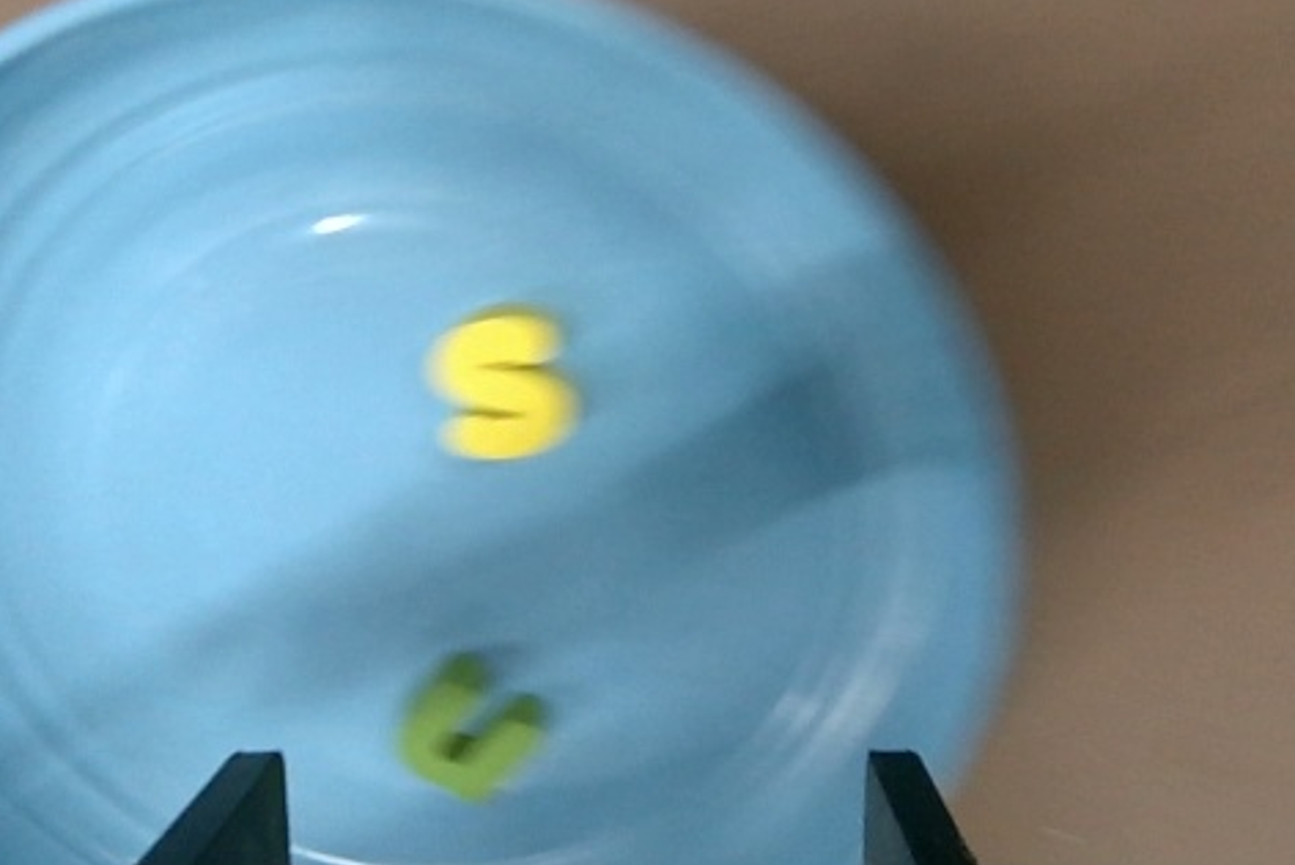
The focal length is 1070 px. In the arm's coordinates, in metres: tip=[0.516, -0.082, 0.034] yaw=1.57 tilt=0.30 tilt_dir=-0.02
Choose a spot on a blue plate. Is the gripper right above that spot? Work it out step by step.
Blue plate: pixel (6, 259)
Spot straight below the gripper: (589, 650)
Offset right in the image ~ -0.088 m
Offset up in the image ~ 0.077 m
Image right, in the arm's axes = (cos(yaw), sin(yaw)) = (cos(1.57), sin(1.57)) = (0.001, 1.000)
Image up, in the arm's axes = (-sin(yaw), cos(yaw)) = (-1.000, 0.001)
Move = offset right * image right + offset up * image up = -0.088 * (0.001, 1.000) + 0.077 * (-1.000, 0.001) = (-0.077, -0.088) m
Goal = tip + move = (0.516, -0.082) + (-0.077, -0.088) = (0.439, -0.170) m
Length of the move = sqrt((-0.077)**2 + (-0.088)**2) = 0.117 m
Lined up (within 0.02 m)? 0.117 >= 0.02, so no
